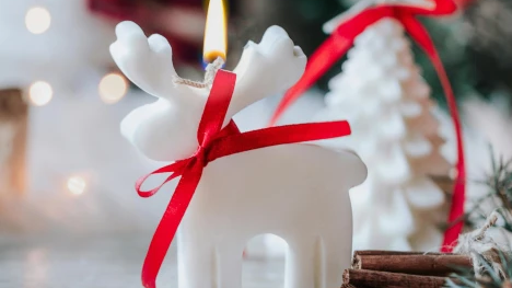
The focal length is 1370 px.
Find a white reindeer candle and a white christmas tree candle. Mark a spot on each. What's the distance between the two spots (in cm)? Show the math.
White reindeer candle: pixel (237, 170), depth ≈ 43.9 cm
White christmas tree candle: pixel (392, 142), depth ≈ 50.1 cm
Gap across the image ≈ 5.5 cm
Depth gap = 50.1 − 43.9 = 6.2 cm
Distance = √(gap across the image² + depth gap²) = √(5.5² + 6.2²) = 8.3 cm
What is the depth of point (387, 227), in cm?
49.5
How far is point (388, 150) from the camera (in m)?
0.502
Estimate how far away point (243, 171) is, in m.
0.439
